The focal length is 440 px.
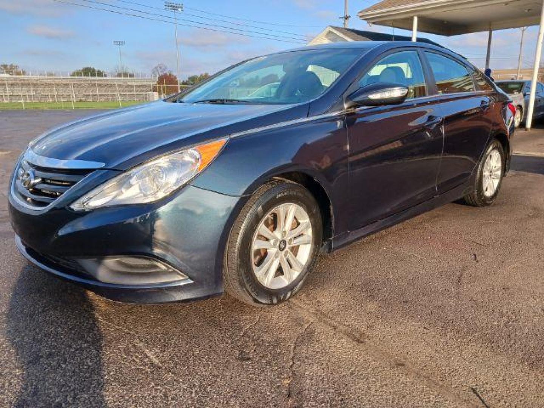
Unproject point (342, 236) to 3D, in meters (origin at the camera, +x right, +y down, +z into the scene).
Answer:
(0.47, 0.22, 2.93)

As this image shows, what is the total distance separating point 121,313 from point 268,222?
38.9 inches

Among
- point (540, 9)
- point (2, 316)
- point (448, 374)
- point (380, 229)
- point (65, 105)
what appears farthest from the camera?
point (65, 105)

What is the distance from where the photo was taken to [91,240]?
2113 mm

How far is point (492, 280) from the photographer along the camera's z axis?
301 centimetres

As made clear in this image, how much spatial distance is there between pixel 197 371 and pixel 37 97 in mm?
56480

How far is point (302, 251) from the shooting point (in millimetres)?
2746

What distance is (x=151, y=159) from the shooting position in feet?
7.08

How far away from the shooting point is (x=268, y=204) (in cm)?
242

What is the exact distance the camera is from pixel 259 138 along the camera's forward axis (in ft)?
7.87

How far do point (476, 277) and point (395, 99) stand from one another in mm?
1344

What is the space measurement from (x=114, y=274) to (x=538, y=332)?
7.32 feet

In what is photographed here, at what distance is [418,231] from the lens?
4.00m

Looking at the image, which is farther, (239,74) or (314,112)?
(239,74)

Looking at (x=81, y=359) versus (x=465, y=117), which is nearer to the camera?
(x=81, y=359)

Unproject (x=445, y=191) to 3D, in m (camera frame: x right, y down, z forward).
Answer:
(1.53, -0.11, 3.89)

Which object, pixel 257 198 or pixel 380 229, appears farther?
pixel 380 229

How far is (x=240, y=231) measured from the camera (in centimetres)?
231

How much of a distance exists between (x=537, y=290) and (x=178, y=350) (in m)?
2.29

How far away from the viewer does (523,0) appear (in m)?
13.0

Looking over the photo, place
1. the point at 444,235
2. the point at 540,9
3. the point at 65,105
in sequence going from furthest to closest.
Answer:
the point at 65,105 → the point at 540,9 → the point at 444,235

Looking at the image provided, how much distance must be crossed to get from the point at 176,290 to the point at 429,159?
2337 millimetres

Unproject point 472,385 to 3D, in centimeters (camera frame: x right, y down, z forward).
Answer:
(88, 80, 193)
